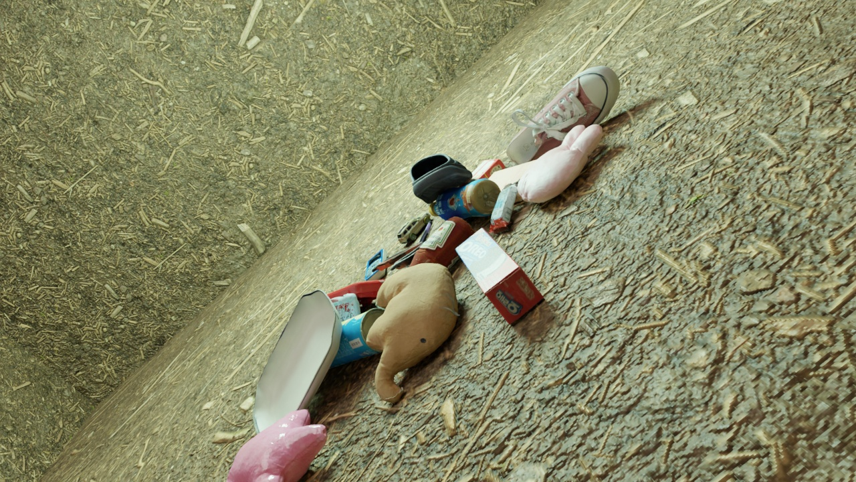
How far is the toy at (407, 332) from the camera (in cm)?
86.4
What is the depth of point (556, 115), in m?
1.02
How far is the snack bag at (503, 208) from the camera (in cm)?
100.9
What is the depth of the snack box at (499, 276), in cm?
82.4
